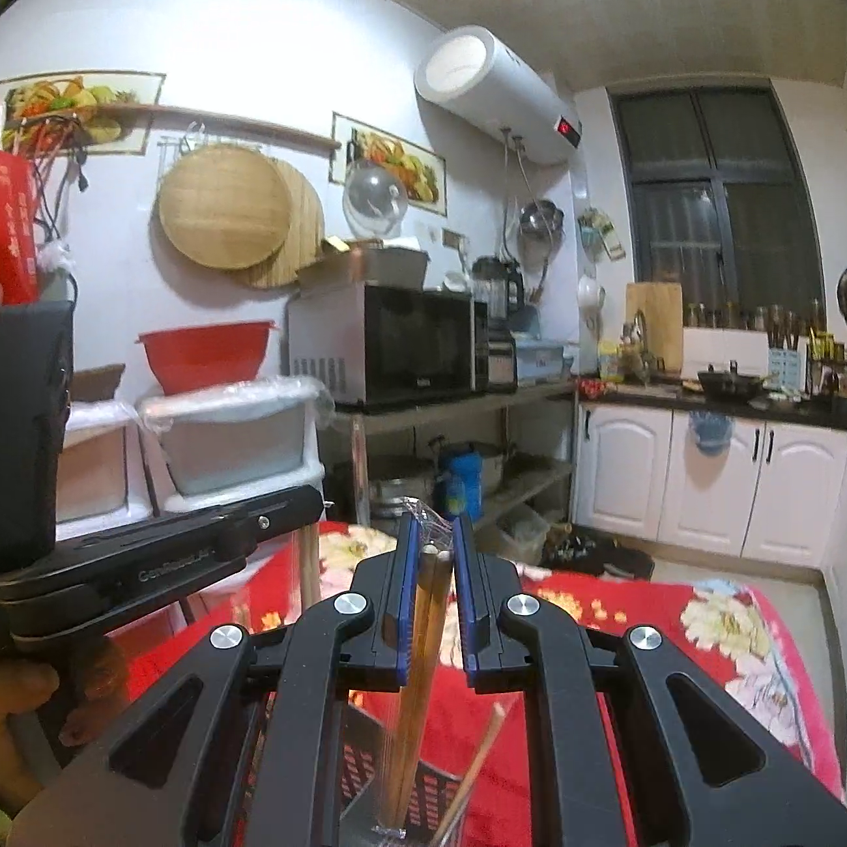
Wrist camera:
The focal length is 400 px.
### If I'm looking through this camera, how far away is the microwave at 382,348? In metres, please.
Close to 0.852 m.

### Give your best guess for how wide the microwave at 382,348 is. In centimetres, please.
Looks like 27.4 cm.

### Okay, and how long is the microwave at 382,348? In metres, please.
Roughly 0.510 m at its longest.

